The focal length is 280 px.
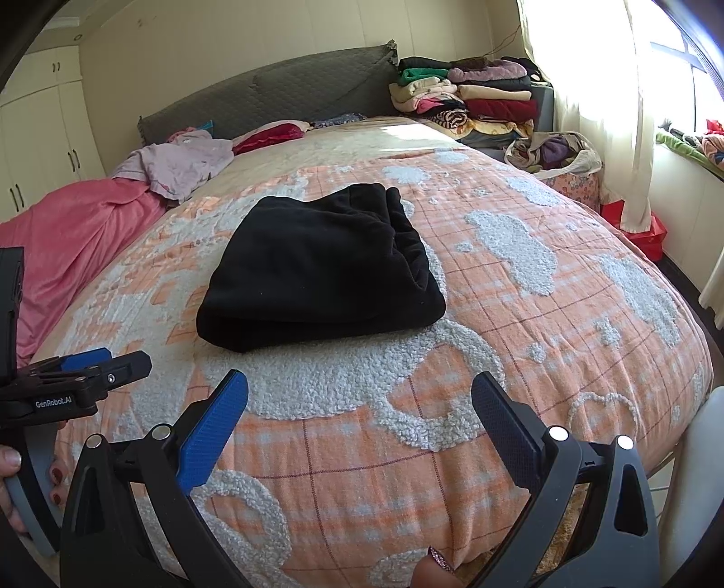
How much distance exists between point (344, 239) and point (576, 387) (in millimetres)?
227

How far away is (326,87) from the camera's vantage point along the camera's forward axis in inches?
62.46

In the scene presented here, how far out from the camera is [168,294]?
1.078 ft

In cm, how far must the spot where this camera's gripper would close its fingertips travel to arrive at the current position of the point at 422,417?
7.2

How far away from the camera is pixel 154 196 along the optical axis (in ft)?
2.312

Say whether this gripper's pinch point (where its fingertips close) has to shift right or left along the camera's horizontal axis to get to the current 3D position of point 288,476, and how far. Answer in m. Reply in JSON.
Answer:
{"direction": "left", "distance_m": 0.048}

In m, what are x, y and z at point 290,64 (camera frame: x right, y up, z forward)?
(-0.517, 1.729, 1.474)

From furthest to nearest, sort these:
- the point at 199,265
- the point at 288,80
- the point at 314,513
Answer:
the point at 288,80 → the point at 199,265 → the point at 314,513

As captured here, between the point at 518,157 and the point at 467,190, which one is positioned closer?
the point at 467,190

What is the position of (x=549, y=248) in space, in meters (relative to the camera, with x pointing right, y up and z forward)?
(0.227, 0.058, 0.273)

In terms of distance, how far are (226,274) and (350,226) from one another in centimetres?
12.1

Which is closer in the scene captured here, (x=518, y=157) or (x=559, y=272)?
(x=559, y=272)

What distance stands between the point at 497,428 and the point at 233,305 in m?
0.190

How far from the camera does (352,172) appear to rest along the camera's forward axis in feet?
1.976

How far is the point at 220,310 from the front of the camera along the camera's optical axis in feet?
0.645

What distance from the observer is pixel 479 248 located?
0.286m

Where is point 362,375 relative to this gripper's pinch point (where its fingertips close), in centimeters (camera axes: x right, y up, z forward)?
(0.1, -2.1, 6.9)

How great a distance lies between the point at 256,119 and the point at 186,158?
1.041 meters

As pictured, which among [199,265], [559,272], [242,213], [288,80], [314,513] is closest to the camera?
[314,513]

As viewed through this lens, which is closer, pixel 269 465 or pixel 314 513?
pixel 314 513

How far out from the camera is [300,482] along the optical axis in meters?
0.146

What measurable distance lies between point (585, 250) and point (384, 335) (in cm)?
28.4

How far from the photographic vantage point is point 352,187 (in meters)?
0.340

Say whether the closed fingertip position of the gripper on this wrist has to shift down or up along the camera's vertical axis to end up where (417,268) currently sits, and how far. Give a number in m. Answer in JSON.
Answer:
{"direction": "up", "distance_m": 0.057}

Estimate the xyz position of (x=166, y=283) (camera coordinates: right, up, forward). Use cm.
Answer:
(-29.6, 2.0, 35.1)

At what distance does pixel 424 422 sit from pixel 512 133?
180.9cm

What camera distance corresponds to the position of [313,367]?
20.7cm
